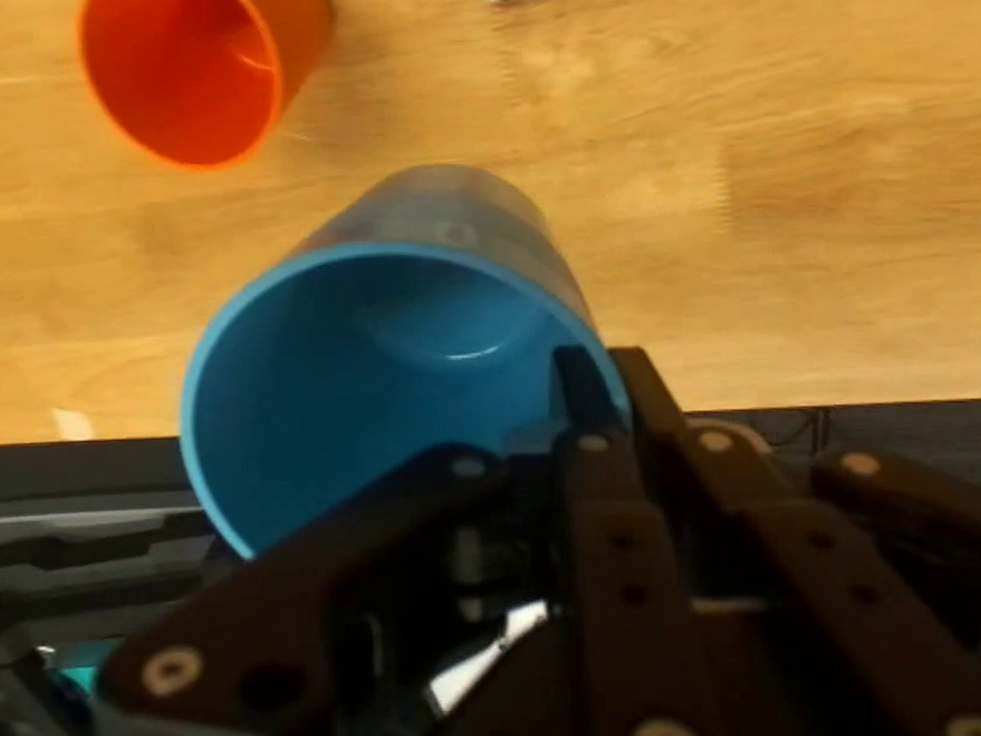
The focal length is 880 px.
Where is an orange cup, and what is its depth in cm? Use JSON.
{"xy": [204, 18], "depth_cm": 37.4}
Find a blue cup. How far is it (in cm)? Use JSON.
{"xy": [374, 357], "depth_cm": 22.3}
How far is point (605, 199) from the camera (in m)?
0.386
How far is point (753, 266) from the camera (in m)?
0.386
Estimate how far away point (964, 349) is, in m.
0.382
